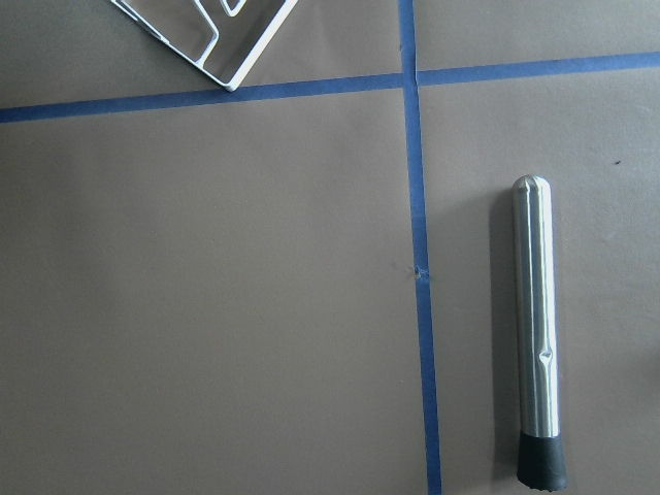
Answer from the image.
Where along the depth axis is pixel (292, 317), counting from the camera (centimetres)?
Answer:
approximately 34.3 cm
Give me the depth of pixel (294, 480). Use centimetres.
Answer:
approximately 35.1 cm
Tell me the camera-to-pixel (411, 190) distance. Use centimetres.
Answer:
approximately 33.3 cm
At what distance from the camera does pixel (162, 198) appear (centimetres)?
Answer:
approximately 34.1 cm
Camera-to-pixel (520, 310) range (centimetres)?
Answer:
approximately 32.4 cm
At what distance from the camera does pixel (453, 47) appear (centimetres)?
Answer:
approximately 32.6 cm
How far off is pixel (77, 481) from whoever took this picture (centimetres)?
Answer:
approximately 35.8 cm
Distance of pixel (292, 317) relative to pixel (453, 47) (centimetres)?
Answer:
approximately 21.7 cm
